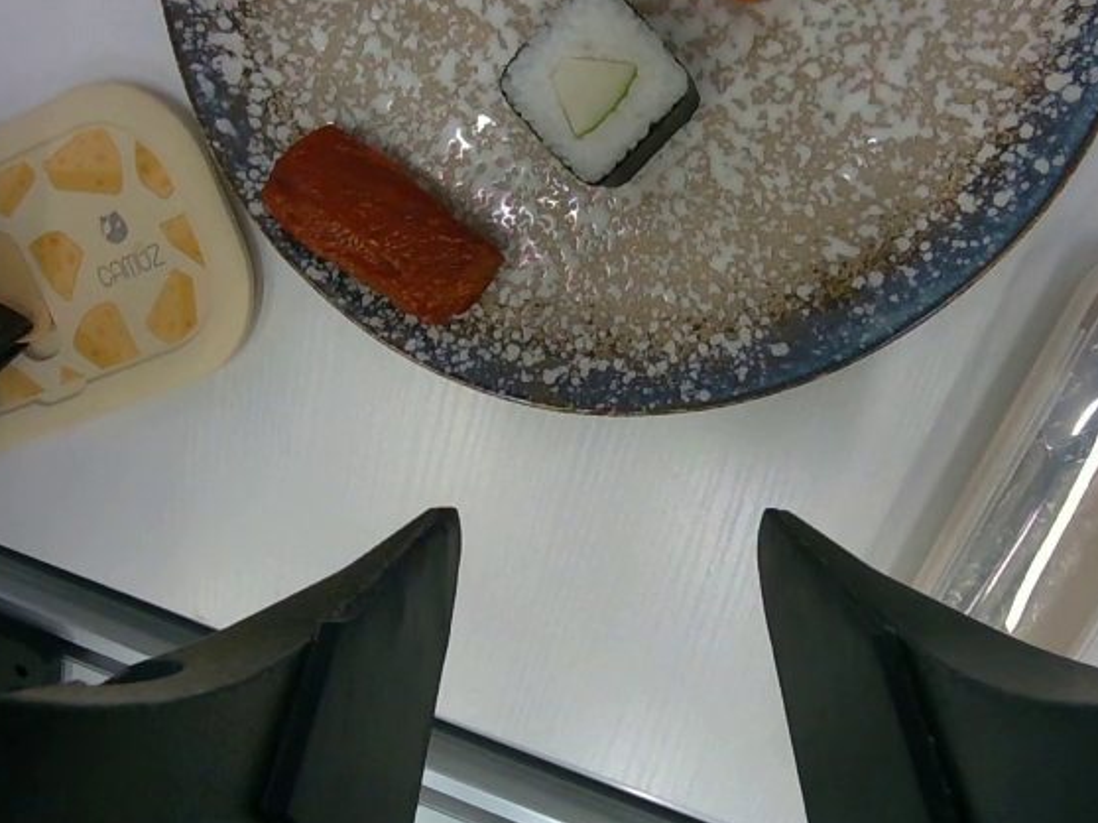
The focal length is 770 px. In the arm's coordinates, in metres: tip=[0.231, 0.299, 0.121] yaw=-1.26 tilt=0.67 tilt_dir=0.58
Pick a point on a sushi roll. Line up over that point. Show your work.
Sushi roll: pixel (597, 85)
Spot straight below the gripper: (679, 413)
Offset right in the picture ≈ -0.018 m
Offset up in the picture ≈ 0.095 m
Picture right, in the arm's axes = (cos(yaw), sin(yaw)) = (cos(-1.26), sin(-1.26)) = (0.306, -0.952)
Picture up, in the arm's axes = (-sin(yaw), cos(yaw)) = (0.952, 0.306)
Move = offset right × picture right + offset up × picture up = -0.018 × (0.306, -0.952) + 0.095 × (0.952, 0.306) = (0.085, 0.046) m
Goal = tip + move = (0.231, 0.299) + (0.085, 0.046) = (0.316, 0.345) m
Length of the move = √(0.085² + 0.046²) = 0.097 m
Lined up before moving (within 0.02 m)? 0.097 ≥ 0.02, so no
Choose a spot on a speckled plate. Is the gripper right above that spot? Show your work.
Speckled plate: pixel (908, 99)
Spot straight below the gripper: (679, 413)
Offset right in the picture ≈ 0.064 m
Offset up in the picture ≈ 0.092 m
Picture right, in the arm's axes = (cos(yaw), sin(yaw)) = (cos(-1.26), sin(-1.26)) = (0.306, -0.952)
Picture up, in the arm's axes = (-sin(yaw), cos(yaw)) = (0.952, 0.306)
Move = offset right × picture right + offset up × picture up = 0.064 × (0.306, -0.952) + 0.092 × (0.952, 0.306) = (0.107, -0.033) m
Goal = tip + move = (0.231, 0.299) + (0.107, -0.033) = (0.338, 0.266) m
Length of the move = √(0.107² + (-0.033)²) = 0.112 m
Lined up (within 0.02 m)? 0.112 ≥ 0.02, so no
